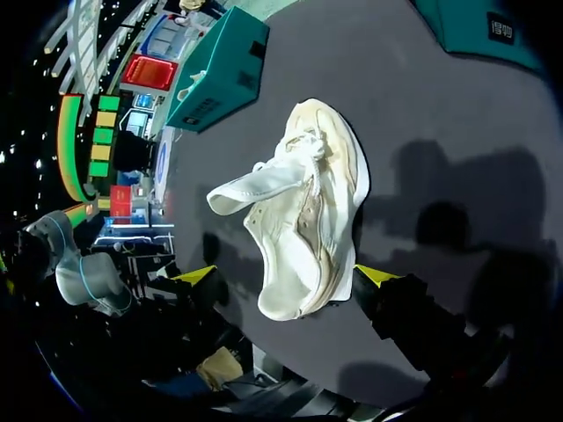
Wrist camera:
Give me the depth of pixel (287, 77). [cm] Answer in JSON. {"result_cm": 32.5}
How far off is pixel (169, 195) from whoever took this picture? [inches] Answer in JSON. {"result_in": 139.4}
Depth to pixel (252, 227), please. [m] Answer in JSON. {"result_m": 0.205}
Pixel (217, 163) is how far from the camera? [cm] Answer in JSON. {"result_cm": 49.5}
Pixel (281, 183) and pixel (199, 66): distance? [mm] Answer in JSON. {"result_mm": 752}
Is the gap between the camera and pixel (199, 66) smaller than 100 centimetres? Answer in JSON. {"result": true}
